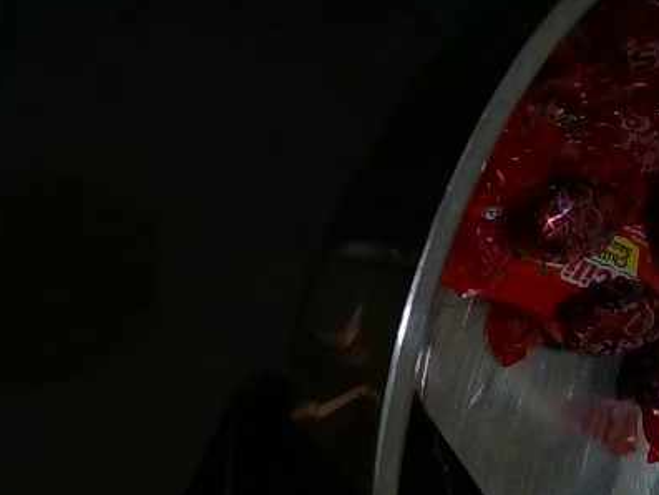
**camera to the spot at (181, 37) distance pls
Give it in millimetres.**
642

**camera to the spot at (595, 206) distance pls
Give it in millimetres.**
143

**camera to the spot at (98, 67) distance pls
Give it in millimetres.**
620

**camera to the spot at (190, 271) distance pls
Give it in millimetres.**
677

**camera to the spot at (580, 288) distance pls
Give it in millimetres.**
148

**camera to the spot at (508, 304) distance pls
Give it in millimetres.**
139

